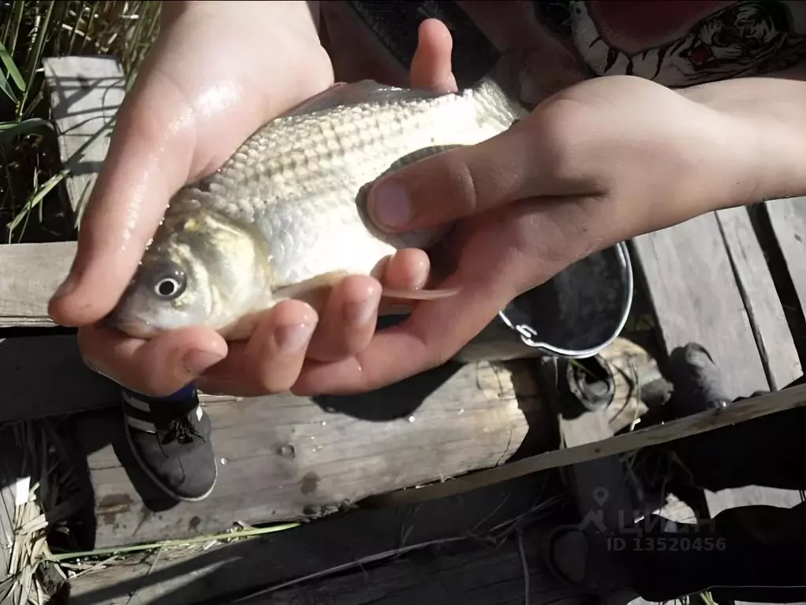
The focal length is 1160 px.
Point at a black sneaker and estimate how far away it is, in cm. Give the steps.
Location: (172, 442)
Edges: (126, 389), (203, 499)
Span in pixels = sqrt((203 - 126)^2 + (499 - 389)^2) = 134 px
Physical span ≈ 17.0 cm
Depth = focal length * physical span / span in pixels = 1160 * 17.0 / 134 = 147.2 cm
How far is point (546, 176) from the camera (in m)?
1.283
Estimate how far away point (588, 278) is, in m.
1.769
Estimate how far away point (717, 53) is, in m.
1.452
